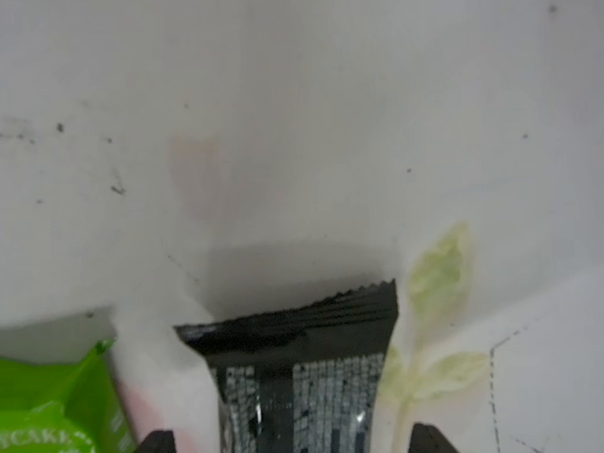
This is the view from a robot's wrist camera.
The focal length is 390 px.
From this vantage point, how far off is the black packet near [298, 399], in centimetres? ~9.8 cm.
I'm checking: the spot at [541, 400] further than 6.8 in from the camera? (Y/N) N.
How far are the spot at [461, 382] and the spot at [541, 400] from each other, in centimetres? ~2.7 cm.
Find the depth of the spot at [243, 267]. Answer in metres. ~0.101 m.
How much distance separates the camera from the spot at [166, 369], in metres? ~0.110 m.
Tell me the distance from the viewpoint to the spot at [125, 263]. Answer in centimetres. ~9.8 cm.
